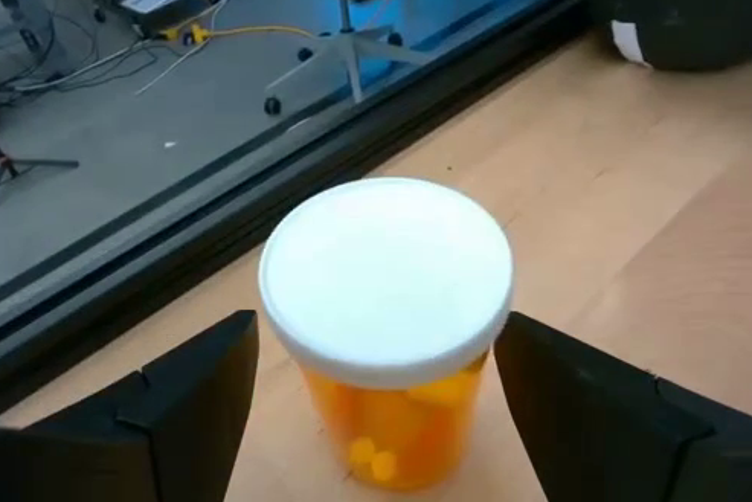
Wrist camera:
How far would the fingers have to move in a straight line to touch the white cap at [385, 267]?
1.1 in

